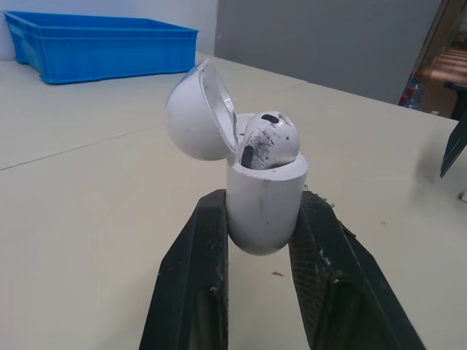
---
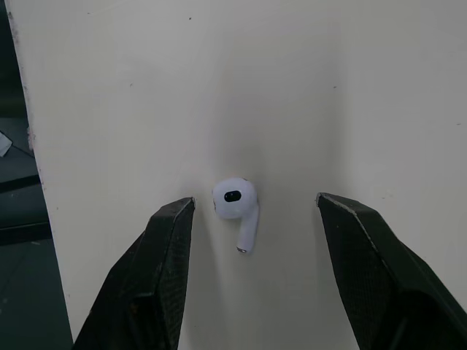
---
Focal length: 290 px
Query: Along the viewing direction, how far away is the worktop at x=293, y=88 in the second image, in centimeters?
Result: Depth: 11 cm.
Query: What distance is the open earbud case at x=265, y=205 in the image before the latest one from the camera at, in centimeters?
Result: Depth: 7 cm.
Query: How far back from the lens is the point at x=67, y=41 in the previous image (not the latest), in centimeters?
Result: Maybe 42 cm.
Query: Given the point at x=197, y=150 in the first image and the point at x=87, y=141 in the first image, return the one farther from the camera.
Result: The point at x=87, y=141 in the first image is deeper.
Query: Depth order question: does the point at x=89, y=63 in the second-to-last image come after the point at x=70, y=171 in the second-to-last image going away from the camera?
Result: Yes
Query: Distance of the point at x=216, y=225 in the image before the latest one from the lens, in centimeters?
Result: 7 cm from the camera.
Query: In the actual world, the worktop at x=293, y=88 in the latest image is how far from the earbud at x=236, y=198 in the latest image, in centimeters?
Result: ~5 cm
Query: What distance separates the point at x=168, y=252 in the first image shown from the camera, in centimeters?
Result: It's about 6 cm away.
